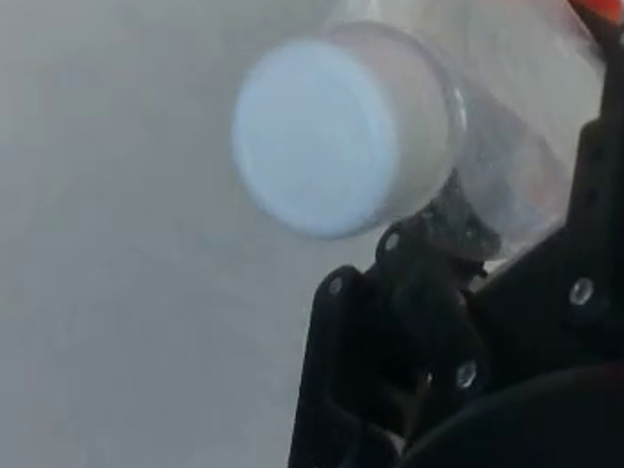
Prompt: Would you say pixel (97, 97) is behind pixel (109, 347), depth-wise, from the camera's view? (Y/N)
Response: N

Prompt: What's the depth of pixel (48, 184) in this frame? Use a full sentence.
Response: In this image, the depth of pixel (48, 184) is roughly 52.3 centimeters.

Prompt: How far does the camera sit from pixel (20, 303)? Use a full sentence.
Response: Pixel (20, 303) is at a depth of 56.8 centimeters.

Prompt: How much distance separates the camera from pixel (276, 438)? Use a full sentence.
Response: In camera coordinates, pixel (276, 438) has a depth of 60.0 centimeters.

